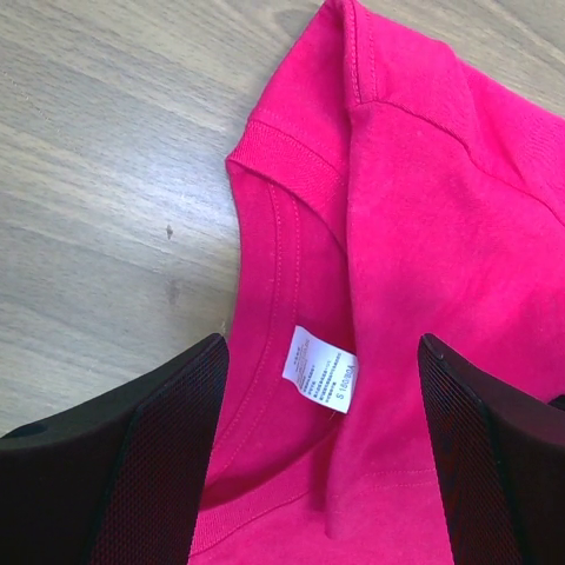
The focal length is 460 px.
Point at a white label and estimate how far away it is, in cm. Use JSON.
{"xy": [321, 370], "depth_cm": 19.4}
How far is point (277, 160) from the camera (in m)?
0.20
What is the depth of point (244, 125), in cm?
20.2
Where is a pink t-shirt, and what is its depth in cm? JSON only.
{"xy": [413, 200], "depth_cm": 21.2}
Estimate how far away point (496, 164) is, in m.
0.22
